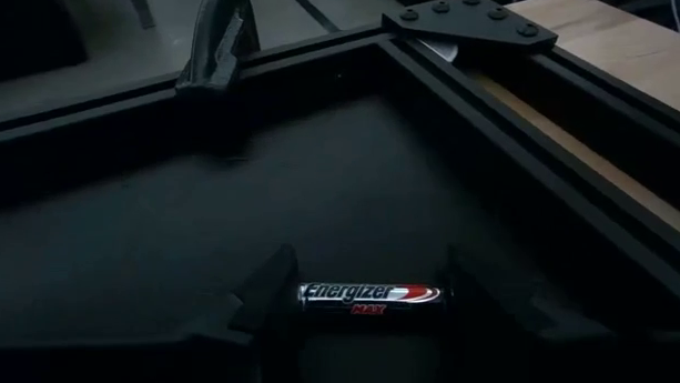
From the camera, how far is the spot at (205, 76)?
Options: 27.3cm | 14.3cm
14.3cm

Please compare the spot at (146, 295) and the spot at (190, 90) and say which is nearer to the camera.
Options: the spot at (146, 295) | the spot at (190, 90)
the spot at (146, 295)

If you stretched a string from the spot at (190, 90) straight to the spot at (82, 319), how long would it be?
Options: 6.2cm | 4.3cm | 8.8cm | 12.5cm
8.8cm

